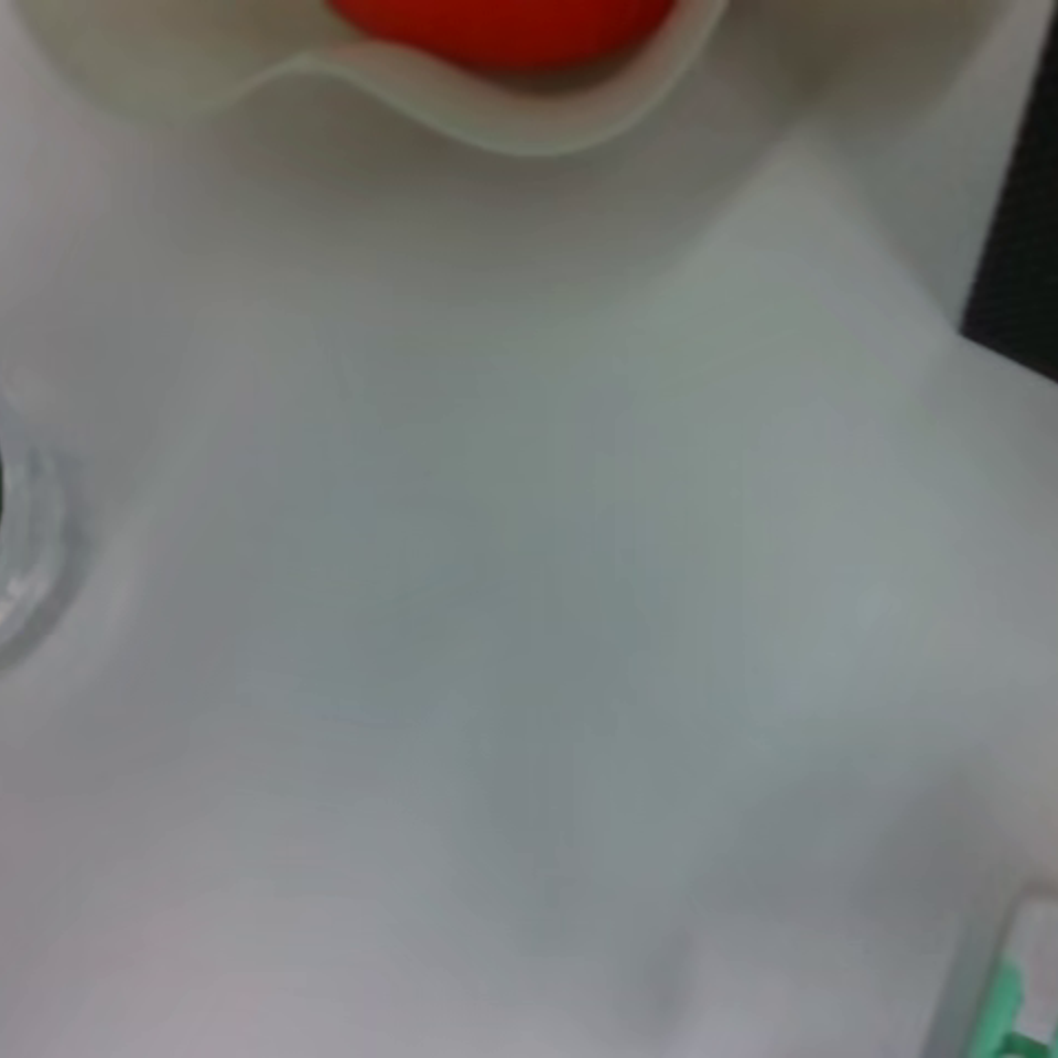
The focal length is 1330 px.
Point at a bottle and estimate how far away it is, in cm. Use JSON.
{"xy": [9, 508], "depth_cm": 23.1}
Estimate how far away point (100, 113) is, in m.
0.277
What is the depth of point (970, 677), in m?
0.234
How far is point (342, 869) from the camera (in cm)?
23.9
